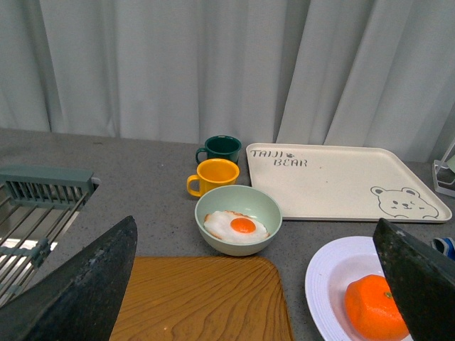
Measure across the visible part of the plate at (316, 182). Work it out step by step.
Real size ≈ 38.4 cm
Opposite edges: (251, 180), (428, 187)
Size in the image = √((428 − 251)² + (187 − 180)²) = 177 px
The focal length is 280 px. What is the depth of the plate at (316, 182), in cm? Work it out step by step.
Distance from the camera = focal length × real size ÷ size in the image = 280 × 38.4 ÷ 177 = 60.7 cm
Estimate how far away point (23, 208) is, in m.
0.603
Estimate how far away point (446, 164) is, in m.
0.662
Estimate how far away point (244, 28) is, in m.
0.578
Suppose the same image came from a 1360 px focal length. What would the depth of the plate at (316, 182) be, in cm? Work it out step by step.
Distance from the camera = focal length × real size ÷ size in the image = 1360 × 38.4 ÷ 177 = 295.1 cm
